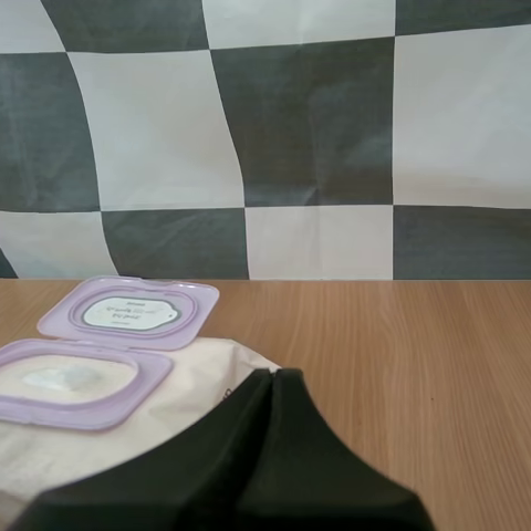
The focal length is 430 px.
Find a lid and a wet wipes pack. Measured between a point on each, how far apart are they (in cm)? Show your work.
Lid: pixel (108, 310), depth ≈ 29.4 cm
Wet wipes pack: pixel (82, 381), depth ≈ 22.8 cm
Offset across the image ≈ 3.7 cm
Depth offset = 29.4 − 22.8 = 6.6 cm
Total distance = √(offset across the image² + depth offset²) = √(3.7² + 6.6²) = 7.6 cm
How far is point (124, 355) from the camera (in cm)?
25.0
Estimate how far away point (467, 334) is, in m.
0.375
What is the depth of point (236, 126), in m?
0.406
